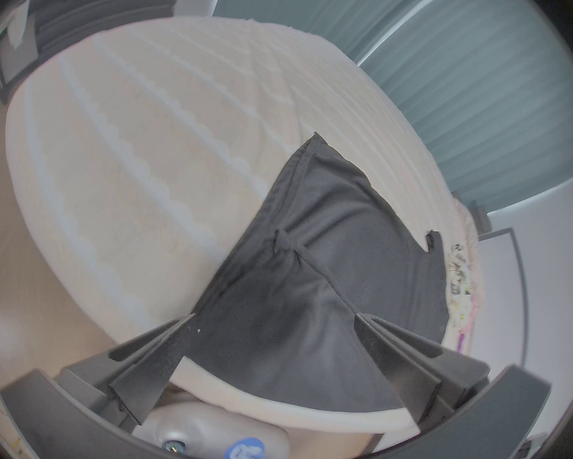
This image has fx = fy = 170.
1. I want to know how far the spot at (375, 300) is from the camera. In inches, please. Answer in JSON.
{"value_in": 8.4}
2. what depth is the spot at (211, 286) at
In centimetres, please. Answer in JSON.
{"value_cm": 12.1}
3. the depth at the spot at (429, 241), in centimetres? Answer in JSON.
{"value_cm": 38.7}
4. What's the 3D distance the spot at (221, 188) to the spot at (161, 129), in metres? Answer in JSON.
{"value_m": 0.092}
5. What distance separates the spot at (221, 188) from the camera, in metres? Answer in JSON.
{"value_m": 0.150}
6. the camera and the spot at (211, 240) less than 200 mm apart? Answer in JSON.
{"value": true}
